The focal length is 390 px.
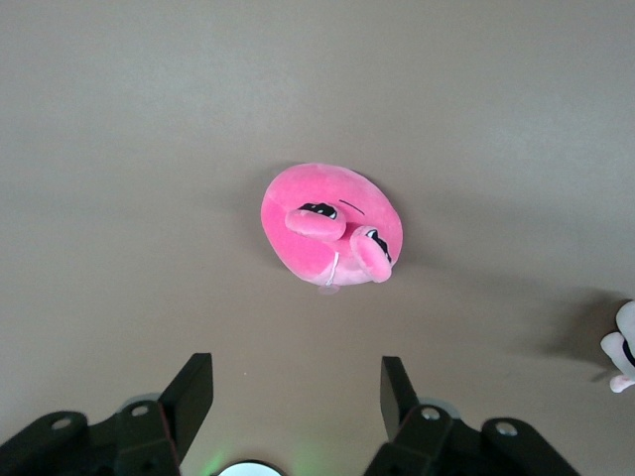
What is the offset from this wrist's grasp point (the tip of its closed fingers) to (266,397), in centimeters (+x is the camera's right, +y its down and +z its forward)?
(-8.0, 19.7, 47.7)

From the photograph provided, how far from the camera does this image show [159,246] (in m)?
0.586

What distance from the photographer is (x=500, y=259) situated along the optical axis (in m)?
0.561

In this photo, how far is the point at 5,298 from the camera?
62.7 centimetres

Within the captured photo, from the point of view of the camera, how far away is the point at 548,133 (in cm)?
51.1

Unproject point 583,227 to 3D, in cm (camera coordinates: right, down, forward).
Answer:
(37.5, -2.1, 54.3)

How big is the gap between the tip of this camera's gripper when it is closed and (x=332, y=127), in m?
0.423

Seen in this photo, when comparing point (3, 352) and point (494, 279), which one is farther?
point (3, 352)

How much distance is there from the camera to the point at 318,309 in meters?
0.595

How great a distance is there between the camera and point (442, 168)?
0.531m

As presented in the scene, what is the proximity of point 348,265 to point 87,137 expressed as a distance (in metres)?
0.423

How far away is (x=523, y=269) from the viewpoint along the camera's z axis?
1.847ft

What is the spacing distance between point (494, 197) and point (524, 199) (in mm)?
42

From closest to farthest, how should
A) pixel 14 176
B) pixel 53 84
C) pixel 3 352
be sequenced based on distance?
1. pixel 53 84
2. pixel 14 176
3. pixel 3 352

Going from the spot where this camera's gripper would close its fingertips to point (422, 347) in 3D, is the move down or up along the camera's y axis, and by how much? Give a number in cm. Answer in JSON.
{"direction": "down", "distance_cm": 10.3}

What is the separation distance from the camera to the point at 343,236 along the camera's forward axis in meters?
0.414

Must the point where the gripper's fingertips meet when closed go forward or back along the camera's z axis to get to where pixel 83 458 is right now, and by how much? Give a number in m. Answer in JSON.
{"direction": "back", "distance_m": 0.063}

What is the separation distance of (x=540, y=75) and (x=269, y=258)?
0.442 meters

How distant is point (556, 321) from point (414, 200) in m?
0.292

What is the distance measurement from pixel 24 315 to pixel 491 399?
0.782 meters

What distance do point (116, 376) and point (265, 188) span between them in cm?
41.9

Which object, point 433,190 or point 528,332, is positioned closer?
point 433,190

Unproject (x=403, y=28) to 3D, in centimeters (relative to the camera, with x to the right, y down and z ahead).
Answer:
(10.6, -27.4, 48.8)

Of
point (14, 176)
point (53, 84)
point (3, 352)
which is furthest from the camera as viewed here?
point (3, 352)

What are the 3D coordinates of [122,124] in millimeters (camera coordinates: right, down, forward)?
(-281, -167, 542)

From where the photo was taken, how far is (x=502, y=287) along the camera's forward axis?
57.2 centimetres

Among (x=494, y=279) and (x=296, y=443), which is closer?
(x=494, y=279)
